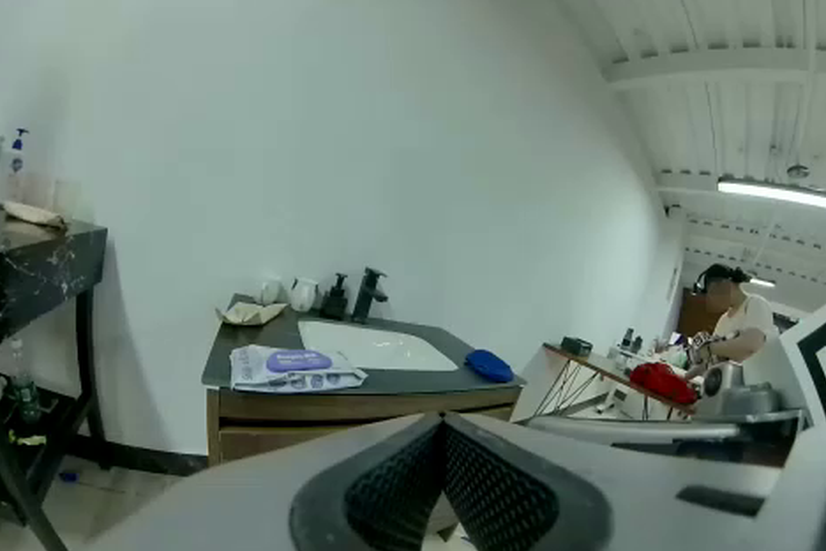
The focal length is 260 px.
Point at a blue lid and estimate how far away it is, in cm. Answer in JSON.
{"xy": [486, 362], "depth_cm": 74.0}
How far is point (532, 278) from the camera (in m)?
1.425
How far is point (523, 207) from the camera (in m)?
1.266
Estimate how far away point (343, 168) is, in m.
0.769
